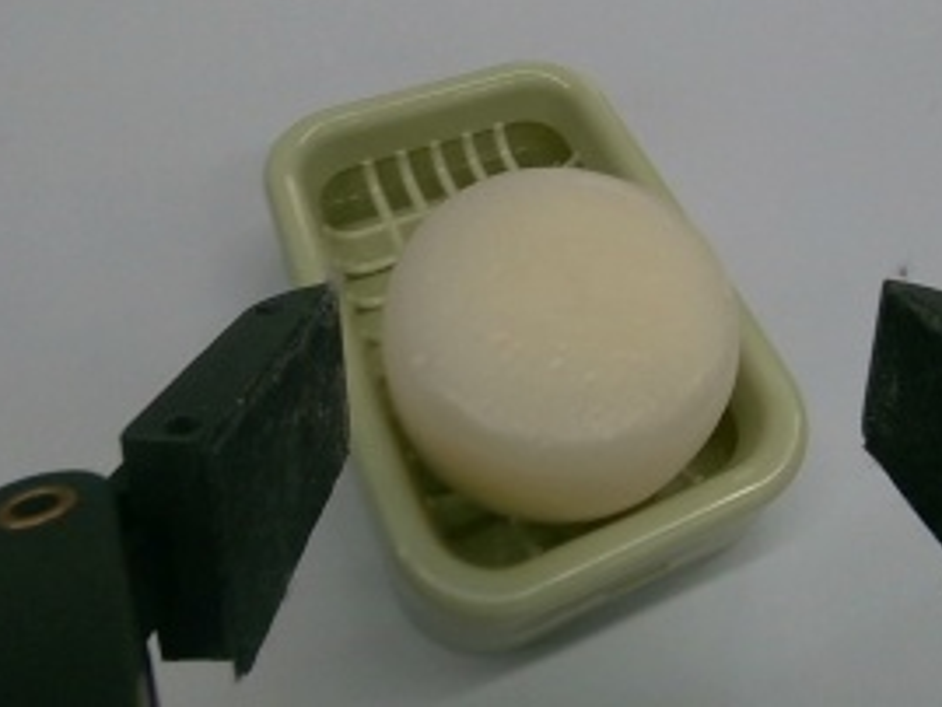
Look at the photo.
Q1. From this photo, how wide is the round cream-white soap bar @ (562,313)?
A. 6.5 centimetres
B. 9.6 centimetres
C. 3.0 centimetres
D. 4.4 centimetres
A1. A. 6.5 centimetres

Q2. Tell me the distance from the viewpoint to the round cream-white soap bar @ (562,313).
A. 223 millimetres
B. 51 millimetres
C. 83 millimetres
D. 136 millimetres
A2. D. 136 millimetres

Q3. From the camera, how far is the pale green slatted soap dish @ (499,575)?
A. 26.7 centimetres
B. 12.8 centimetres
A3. B. 12.8 centimetres

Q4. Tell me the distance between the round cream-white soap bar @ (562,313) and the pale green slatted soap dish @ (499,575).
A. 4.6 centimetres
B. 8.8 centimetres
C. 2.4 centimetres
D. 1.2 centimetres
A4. A. 4.6 centimetres

